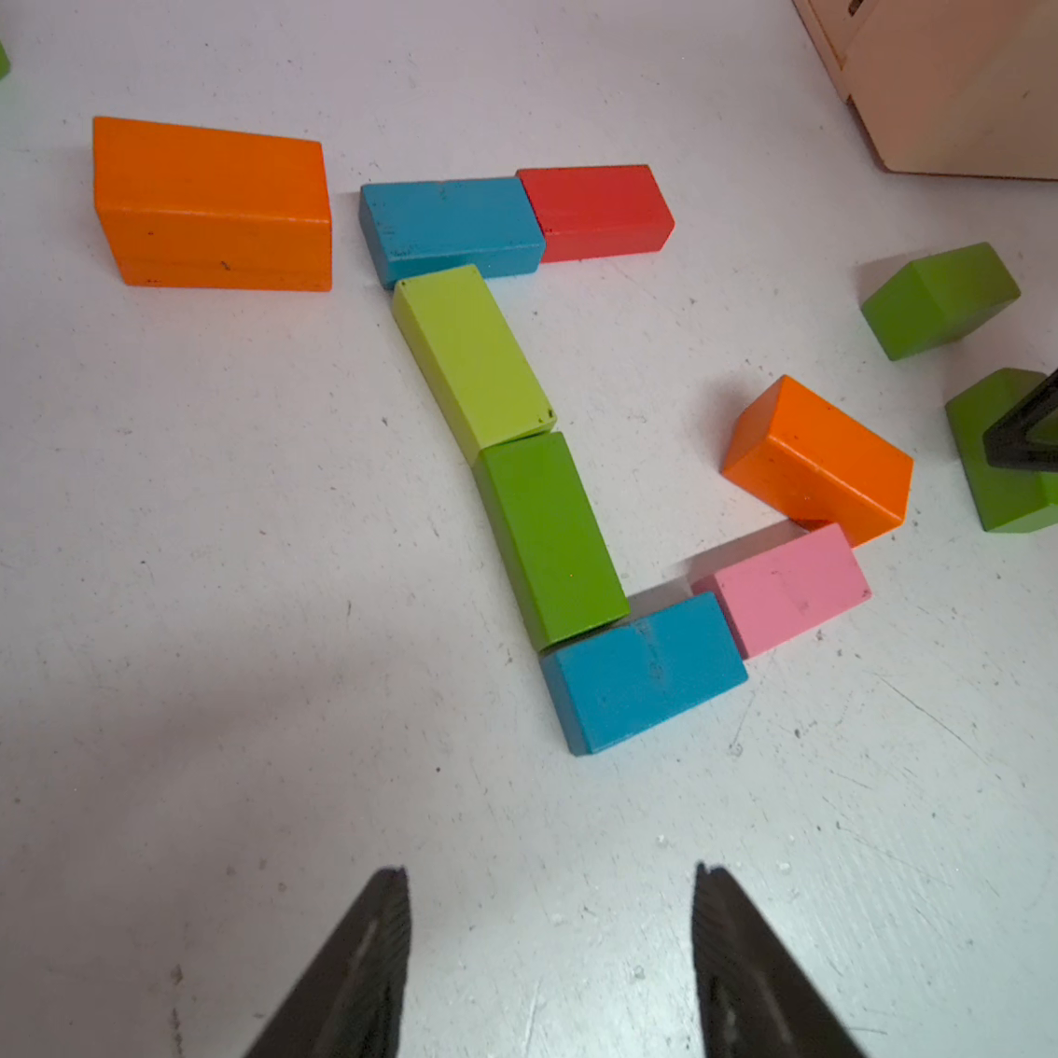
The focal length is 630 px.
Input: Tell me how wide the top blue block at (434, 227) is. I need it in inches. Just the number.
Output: 1.2
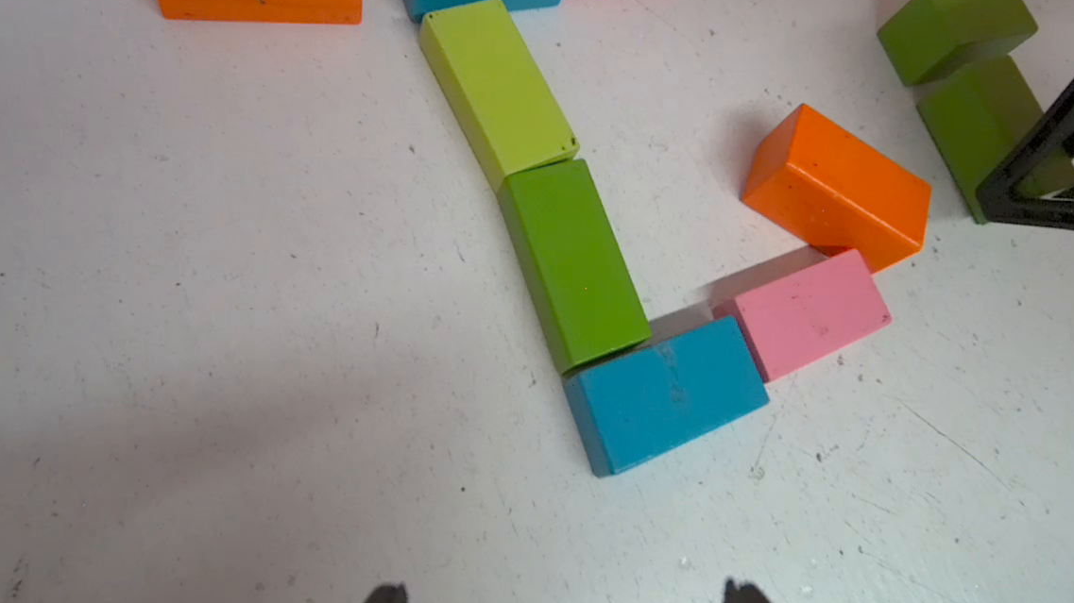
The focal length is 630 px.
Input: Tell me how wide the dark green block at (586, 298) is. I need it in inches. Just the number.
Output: 1.2
